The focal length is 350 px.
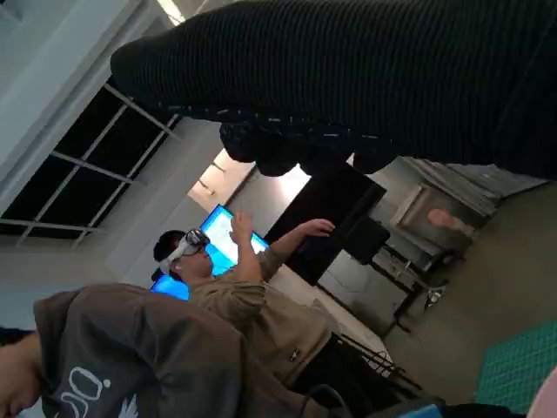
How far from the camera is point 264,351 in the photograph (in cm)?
99.8

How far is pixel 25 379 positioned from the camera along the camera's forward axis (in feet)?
1.877

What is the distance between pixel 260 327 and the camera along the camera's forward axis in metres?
1.037

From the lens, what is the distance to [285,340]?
3.410 ft

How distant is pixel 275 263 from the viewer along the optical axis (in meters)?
1.261

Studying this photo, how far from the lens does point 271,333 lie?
1039 mm

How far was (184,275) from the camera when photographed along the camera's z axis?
3.921 feet

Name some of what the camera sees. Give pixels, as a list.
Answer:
- headset (196, 238)
